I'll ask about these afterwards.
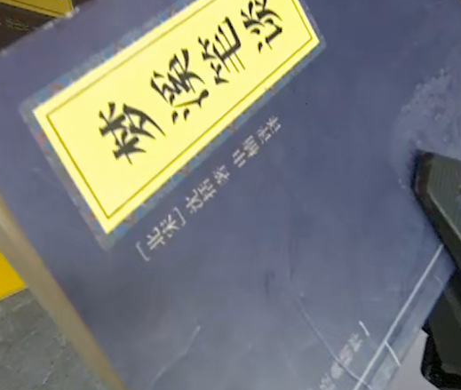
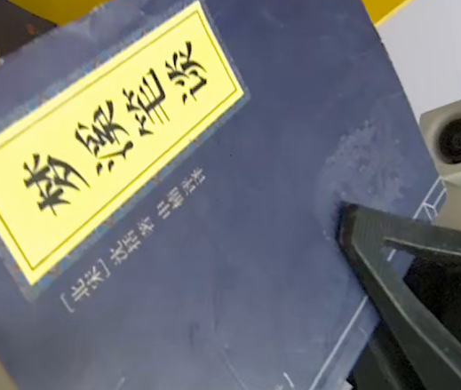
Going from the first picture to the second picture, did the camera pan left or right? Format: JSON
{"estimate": "right"}
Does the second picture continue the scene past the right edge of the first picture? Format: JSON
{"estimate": "yes"}
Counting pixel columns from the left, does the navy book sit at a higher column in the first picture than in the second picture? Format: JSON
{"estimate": "yes"}
